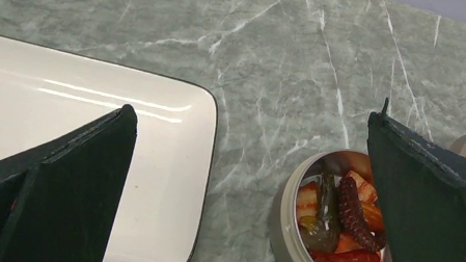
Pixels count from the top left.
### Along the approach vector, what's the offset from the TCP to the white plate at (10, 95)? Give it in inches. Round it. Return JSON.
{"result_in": 4}

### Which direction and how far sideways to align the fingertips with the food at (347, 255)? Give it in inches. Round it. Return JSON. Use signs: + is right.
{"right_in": 3}

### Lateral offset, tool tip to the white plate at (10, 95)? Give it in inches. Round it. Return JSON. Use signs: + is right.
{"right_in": -8}

